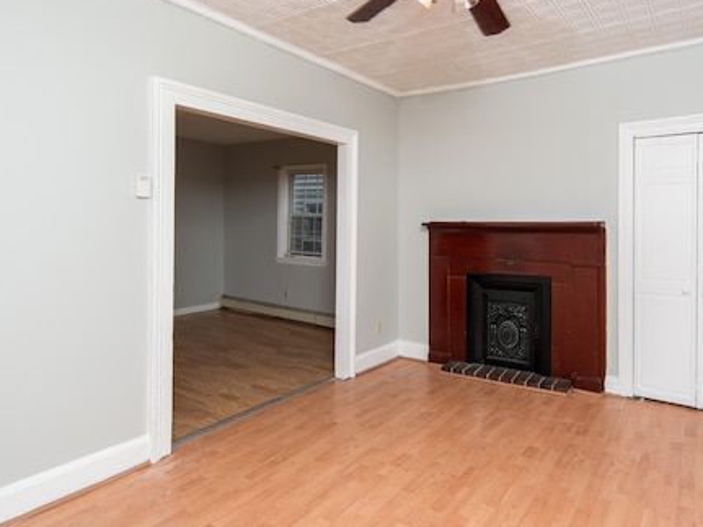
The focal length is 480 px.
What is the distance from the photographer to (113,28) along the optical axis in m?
2.51

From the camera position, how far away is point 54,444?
2.46 meters

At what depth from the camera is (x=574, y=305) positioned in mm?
3556

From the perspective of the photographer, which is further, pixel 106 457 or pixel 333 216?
pixel 333 216

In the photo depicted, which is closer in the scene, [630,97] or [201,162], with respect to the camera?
[630,97]

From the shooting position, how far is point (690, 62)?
3.01 metres

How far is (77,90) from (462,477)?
268 cm

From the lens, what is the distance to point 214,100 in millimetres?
2924

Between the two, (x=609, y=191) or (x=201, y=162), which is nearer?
(x=609, y=191)

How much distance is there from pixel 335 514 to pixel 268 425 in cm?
111

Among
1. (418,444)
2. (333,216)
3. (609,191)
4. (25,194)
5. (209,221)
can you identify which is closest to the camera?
(25,194)

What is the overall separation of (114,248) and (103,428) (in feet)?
2.96

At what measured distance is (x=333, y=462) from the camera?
8.85ft

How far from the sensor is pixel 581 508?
2142mm

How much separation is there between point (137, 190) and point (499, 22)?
202cm

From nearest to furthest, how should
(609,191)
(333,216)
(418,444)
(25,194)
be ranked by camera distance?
1. (25,194)
2. (418,444)
3. (609,191)
4. (333,216)

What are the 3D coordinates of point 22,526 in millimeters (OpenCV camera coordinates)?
(-1376, 1107, 2290)

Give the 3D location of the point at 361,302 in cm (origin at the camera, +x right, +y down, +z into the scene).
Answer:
(11, 34, 425)

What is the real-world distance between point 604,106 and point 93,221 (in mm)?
3448

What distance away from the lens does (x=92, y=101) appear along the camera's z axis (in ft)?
8.09

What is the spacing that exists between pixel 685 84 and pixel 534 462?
108 inches

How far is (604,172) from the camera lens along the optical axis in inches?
135

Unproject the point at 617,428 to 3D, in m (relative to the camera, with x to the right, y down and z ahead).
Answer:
(1.70, 1.05, 2.92)
